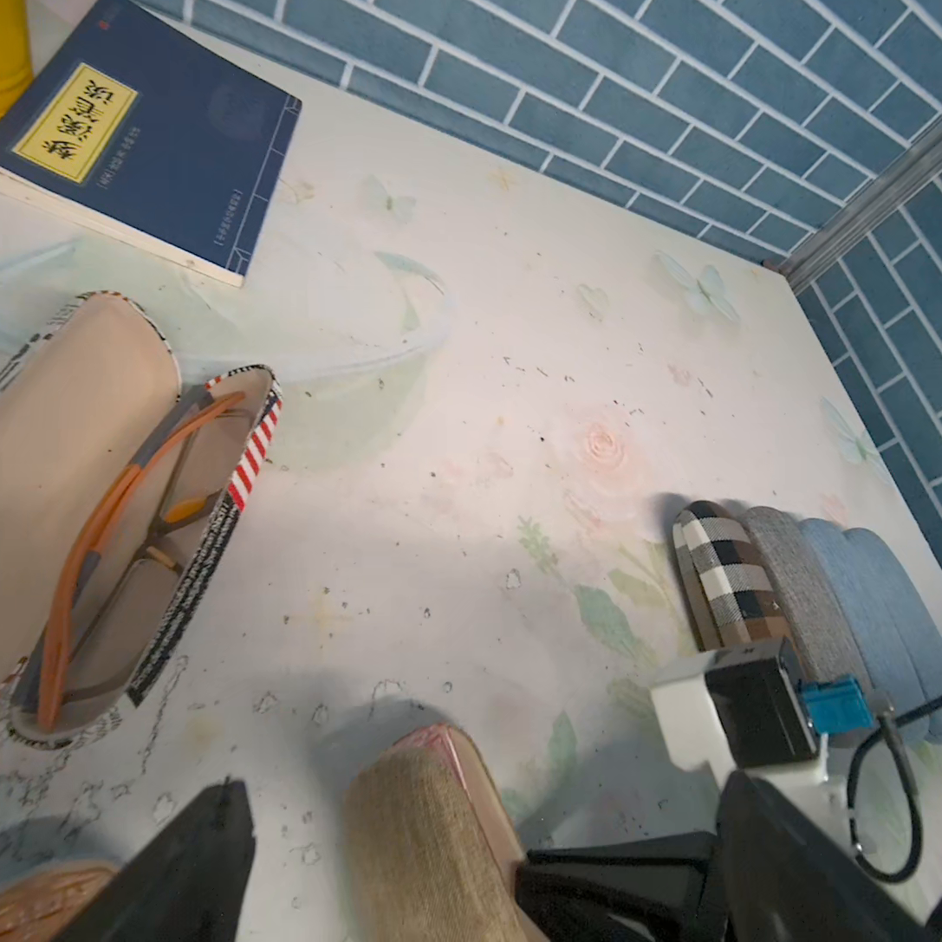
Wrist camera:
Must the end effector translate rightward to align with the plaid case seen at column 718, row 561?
Yes.

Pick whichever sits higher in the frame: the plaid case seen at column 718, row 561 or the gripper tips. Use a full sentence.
The plaid case seen at column 718, row 561 is higher in the frame.

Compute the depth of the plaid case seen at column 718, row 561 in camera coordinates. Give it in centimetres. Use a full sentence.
From where the picture was taken, the plaid case seen at column 718, row 561 is about 37.6 cm away.

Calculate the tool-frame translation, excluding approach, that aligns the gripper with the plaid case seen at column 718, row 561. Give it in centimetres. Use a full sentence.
In gripper coordinates, pointing the fingers straight at the plaid case seen at column 718, row 561 calls for a shift of 15.3 cm right and 13.7 cm down.

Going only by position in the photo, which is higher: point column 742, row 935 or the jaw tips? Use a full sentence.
In the photo, the jaw tips appear higher than point column 742, row 935.

